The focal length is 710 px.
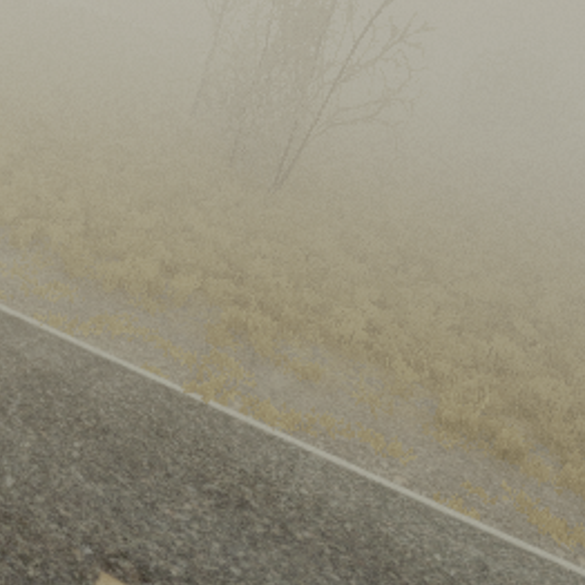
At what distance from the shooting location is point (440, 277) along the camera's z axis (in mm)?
18453

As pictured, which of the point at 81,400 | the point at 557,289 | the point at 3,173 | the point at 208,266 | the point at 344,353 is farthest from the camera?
the point at 557,289

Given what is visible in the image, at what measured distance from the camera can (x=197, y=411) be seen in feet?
32.8

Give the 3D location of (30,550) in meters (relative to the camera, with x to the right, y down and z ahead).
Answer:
(-2.48, 2.35, 6.88)

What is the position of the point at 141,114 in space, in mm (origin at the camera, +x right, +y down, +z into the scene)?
(-5378, -6342, 24345)

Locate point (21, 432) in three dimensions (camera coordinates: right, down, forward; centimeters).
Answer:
(-313, 156, 818)

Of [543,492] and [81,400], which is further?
[543,492]

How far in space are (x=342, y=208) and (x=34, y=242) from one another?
11.3 m

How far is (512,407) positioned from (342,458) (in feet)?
15.7

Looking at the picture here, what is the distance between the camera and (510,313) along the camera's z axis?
691 inches

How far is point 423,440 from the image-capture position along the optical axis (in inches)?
466

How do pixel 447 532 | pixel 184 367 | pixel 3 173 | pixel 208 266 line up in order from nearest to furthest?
pixel 447 532
pixel 184 367
pixel 208 266
pixel 3 173

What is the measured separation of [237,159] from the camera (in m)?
24.2

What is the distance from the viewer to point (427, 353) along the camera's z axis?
46.6 ft

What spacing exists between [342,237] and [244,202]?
9.28 feet

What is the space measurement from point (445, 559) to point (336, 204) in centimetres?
1372

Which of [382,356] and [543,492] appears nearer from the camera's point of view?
[543,492]

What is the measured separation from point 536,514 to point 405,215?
1283 centimetres

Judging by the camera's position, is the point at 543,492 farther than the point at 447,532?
Yes

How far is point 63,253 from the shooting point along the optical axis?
39.8 feet

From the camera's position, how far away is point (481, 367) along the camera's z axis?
49.9ft
